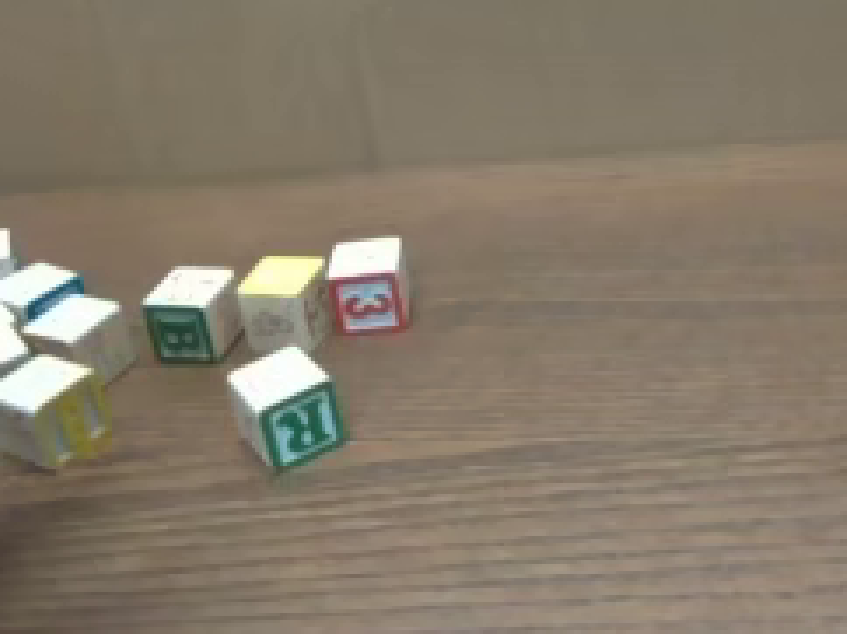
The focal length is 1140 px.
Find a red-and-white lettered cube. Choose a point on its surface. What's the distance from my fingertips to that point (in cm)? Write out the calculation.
Where the fingertips would meet: pixel (491, 612), depth ≈ 9.5 cm
Red-and-white lettered cube: pixel (369, 271), depth ≈ 48.3 cm
Forward = object depth - fingertip depth = 48.3 - 9.5 = 38.8 cm
Right of the fingertips ≈ -5.3 cm
Down from the fingertips ≈ -0.2 cm
Total distance = √(forward² + right² + down²) = √(38.8² + (-5.3)² + (-0.2)²) = 39.2 cm
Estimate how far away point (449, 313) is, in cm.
49.8
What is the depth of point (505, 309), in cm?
49.6
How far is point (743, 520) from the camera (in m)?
0.361
